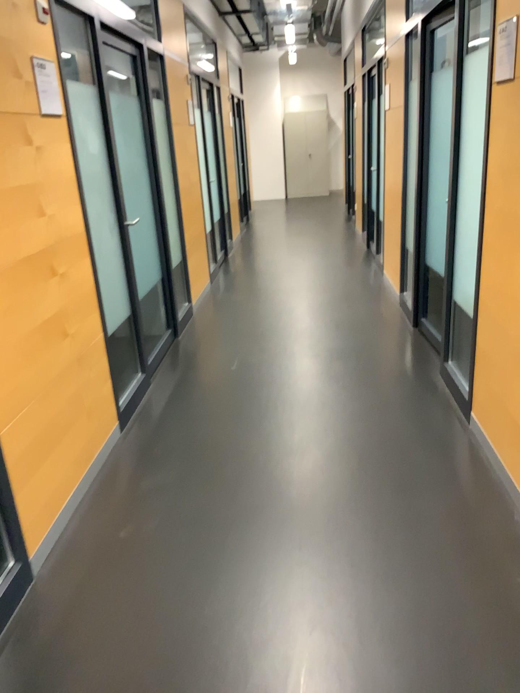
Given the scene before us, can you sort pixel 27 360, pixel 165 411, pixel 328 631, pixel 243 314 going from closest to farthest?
1. pixel 328 631
2. pixel 27 360
3. pixel 165 411
4. pixel 243 314

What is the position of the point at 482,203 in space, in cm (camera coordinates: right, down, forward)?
(94, -57, 244)

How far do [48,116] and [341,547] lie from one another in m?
2.03

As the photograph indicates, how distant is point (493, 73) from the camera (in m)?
2.23

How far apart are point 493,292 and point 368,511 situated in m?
1.05

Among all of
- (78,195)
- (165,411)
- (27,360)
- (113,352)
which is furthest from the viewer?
(165,411)

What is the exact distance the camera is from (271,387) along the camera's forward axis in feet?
11.5

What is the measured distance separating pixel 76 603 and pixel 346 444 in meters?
1.41

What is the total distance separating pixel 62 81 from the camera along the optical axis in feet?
8.19

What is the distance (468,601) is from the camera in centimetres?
183

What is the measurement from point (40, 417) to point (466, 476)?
5.78ft

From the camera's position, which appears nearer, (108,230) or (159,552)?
(159,552)

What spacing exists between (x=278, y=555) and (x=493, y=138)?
1.82m

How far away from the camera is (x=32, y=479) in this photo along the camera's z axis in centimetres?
211

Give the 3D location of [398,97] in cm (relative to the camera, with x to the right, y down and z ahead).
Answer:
(112, -194, 466)

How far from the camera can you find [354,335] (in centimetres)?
426

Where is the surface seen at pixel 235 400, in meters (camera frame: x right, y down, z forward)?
(-0.14, 0.36, 3.38)

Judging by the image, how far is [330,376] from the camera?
11.8 feet

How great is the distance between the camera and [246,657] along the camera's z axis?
1.69 meters

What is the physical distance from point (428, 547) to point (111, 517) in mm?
1252

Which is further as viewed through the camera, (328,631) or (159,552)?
(159,552)

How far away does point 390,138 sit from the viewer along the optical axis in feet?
16.1
